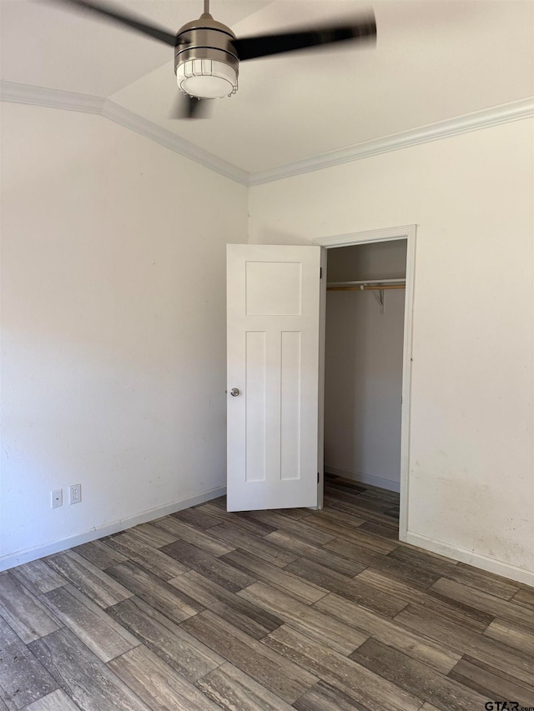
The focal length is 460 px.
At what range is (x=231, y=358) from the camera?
3.52 meters

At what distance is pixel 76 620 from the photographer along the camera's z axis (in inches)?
89.5

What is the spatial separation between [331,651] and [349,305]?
2900 mm

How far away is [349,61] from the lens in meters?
2.24

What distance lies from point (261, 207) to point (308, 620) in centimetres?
311

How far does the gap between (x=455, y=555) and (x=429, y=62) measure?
9.12 ft

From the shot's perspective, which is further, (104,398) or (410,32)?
(104,398)

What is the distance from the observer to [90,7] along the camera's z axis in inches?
55.2

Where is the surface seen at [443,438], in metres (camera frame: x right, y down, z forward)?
(1.12, 0.52, 2.94)

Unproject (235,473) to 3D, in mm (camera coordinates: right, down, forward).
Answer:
(-240, 909, 3555)

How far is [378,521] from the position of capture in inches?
135

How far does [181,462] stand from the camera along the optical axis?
11.9 ft

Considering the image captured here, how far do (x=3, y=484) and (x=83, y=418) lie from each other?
1.88 ft

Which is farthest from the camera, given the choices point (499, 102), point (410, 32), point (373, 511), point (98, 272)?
point (373, 511)

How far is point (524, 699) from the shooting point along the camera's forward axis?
1824 mm

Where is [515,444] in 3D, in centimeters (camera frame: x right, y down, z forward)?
(142, 51, 265)

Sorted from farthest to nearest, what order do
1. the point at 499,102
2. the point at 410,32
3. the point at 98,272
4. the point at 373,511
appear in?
the point at 373,511 → the point at 98,272 → the point at 499,102 → the point at 410,32

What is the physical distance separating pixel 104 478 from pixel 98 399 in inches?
21.5

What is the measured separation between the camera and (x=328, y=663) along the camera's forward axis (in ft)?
6.56

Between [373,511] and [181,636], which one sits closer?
[181,636]

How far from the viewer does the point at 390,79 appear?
2.41 m

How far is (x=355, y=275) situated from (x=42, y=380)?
2791 mm

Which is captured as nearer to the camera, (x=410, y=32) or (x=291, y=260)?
(x=410, y=32)
